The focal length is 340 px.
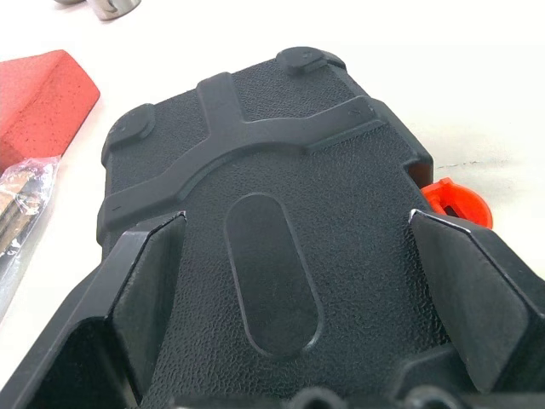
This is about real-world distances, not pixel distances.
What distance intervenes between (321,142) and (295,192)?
0.024 meters

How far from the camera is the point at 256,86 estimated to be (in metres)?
0.167

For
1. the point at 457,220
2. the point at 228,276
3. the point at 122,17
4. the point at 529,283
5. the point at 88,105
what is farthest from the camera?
the point at 122,17

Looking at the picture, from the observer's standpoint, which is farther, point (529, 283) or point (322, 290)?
point (322, 290)

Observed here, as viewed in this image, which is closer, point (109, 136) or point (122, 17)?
point (109, 136)

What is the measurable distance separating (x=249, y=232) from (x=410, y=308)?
5.6 centimetres

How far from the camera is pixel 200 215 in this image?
12.9cm

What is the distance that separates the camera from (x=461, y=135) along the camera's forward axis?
0.574ft

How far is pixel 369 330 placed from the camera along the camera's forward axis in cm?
9.0

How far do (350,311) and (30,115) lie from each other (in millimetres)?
288

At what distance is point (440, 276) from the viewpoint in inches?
3.22

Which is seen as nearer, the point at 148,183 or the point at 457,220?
the point at 457,220

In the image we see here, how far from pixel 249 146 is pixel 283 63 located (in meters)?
0.058

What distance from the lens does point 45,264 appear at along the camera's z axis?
20.2 cm

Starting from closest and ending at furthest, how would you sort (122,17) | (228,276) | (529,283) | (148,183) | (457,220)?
1. (529,283)
2. (457,220)
3. (228,276)
4. (148,183)
5. (122,17)

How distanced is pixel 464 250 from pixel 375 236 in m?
0.032

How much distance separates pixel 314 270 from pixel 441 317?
0.119 feet

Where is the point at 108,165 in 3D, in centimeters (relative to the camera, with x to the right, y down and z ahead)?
(-8.1, -2.1, 16.6)

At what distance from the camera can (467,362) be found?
0.072 m

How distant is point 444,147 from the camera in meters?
0.174

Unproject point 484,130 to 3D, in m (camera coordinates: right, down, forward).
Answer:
(0.111, -0.040, 0.173)

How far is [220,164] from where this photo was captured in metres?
0.142

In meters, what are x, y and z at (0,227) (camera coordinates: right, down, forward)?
(-0.183, 0.014, 0.223)
